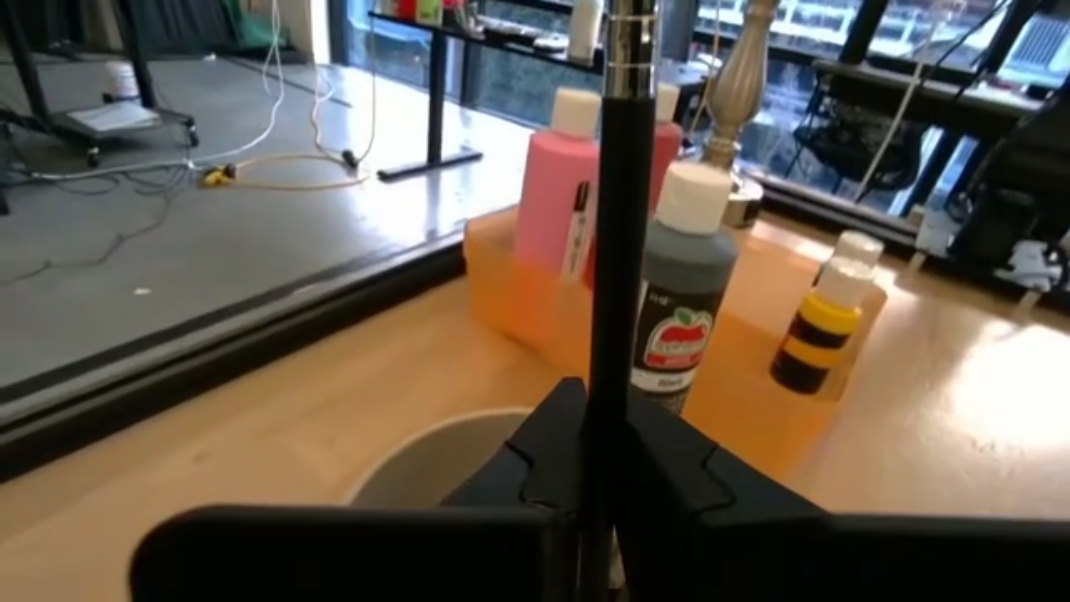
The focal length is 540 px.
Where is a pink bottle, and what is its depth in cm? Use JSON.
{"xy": [562, 147], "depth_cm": 30.9}
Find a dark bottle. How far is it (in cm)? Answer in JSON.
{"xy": [689, 253], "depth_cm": 22.0}
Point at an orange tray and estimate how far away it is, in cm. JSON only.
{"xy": [766, 420], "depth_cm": 29.3}
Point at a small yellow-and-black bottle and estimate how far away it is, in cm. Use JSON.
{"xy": [826, 320], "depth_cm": 32.8}
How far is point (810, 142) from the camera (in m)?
2.842
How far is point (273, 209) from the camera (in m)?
2.382
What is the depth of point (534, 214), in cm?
33.2
